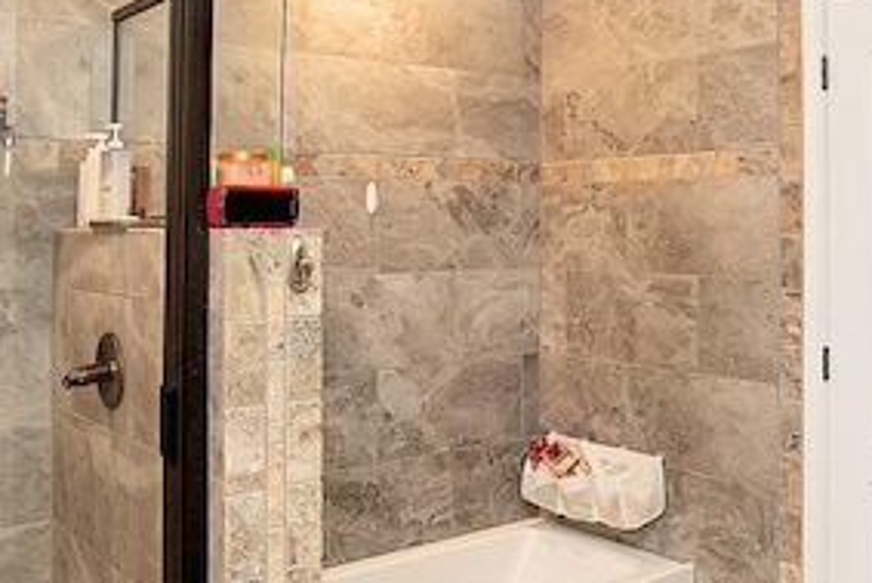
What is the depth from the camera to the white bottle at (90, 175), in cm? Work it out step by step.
Opposite edges: (94, 135), (88, 227)
Actual size parallel to the image plane: about 19.4 cm
Apparent size = sqrt((94 - 88)^2 + (227 - 135)^2) = 92 px
Focal length: about 1090 px
Depth = focal length * actual size / apparent size = 1090 * 19.4 / 92 = 229.8 cm
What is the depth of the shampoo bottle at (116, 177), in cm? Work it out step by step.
Opposite edges: (114, 123), (116, 220)
Actual size parallel to the image plane: about 20.1 cm
Apparent size = sqrt((116 - 114)^2 + (220 - 123)^2) = 97 px
Depth = focal length * actual size / apparent size = 1090 * 20.1 / 97 = 225.9 cm
